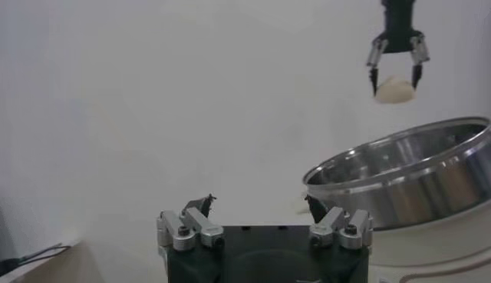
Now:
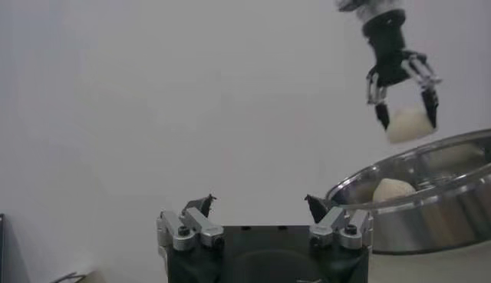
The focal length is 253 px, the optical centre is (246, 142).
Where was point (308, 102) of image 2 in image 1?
[293, 86]
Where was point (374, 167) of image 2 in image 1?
[352, 151]
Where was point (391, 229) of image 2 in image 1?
[360, 207]
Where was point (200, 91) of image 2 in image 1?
[185, 70]
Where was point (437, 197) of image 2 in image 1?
[403, 178]
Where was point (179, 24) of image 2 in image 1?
out of view
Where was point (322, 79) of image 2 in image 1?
[308, 63]
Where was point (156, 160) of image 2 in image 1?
[139, 138]
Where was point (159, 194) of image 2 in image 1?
[142, 172]
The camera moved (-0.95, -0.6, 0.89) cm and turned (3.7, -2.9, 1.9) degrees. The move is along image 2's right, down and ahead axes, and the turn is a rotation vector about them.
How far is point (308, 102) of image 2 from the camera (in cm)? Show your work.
Same point in image 1: (293, 86)
Lens distortion: small
Without the rotation = (293, 86) rotated by (-3.7, 2.9, -1.9) degrees = (304, 101)
Disparity in x = 304 - 308 = -4 px, too small to triangulate
Estimated depth ≈ 69.7 cm
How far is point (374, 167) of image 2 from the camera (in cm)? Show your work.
Same point in image 1: (352, 151)
Lens distortion: small
Without the rotation = (352, 151) rotated by (-3.7, 2.9, -1.9) degrees = (368, 164)
Disparity in x = 368 - 374 = -6 px, too small to triangulate
Estimated depth ≈ 54.1 cm
